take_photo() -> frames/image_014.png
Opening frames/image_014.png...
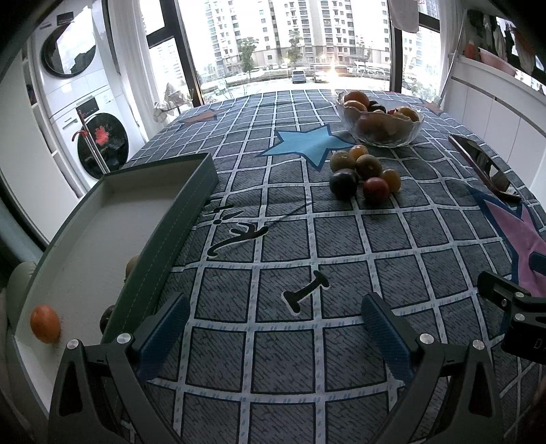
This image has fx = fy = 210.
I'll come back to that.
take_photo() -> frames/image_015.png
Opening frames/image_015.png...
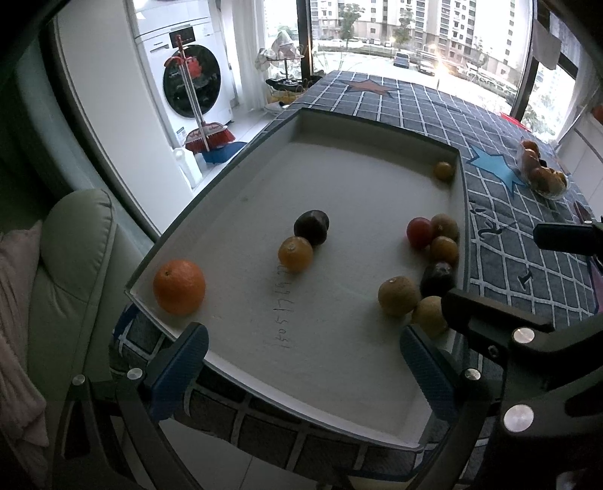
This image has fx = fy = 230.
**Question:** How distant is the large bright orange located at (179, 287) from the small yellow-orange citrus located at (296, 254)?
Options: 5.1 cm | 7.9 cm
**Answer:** 7.9 cm

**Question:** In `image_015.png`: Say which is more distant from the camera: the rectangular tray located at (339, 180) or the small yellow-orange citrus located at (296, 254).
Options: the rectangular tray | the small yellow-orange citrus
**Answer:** the rectangular tray

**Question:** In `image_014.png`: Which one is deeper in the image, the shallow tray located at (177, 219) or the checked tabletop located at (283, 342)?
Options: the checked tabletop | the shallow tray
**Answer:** the shallow tray

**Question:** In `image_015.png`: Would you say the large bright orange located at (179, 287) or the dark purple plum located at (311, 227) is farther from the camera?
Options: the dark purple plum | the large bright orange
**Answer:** the dark purple plum

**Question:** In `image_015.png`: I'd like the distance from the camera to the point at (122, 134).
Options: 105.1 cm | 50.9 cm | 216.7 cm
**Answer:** 50.9 cm

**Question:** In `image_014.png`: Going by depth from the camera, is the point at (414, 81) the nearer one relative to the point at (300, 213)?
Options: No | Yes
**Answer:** No

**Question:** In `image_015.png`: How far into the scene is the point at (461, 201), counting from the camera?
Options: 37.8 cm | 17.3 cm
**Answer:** 17.3 cm

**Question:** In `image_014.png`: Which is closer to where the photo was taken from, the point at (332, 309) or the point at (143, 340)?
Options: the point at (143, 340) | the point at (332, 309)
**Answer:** the point at (143, 340)

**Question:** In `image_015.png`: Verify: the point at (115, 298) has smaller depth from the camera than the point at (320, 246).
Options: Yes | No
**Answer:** No

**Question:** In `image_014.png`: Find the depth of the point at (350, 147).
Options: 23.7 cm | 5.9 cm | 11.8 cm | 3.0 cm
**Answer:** 23.7 cm

